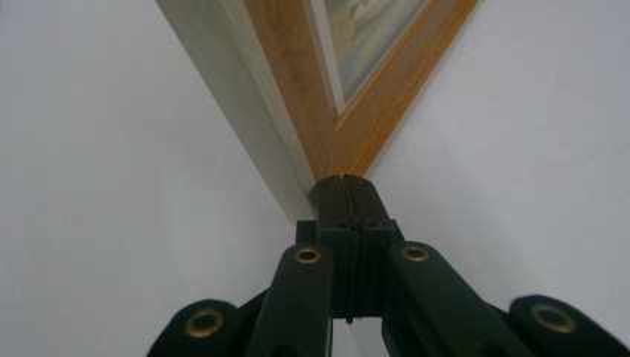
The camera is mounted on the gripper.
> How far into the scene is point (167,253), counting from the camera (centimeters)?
11.8 centimetres
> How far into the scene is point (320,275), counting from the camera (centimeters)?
6.3 centimetres
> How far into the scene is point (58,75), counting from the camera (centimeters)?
15.2 centimetres
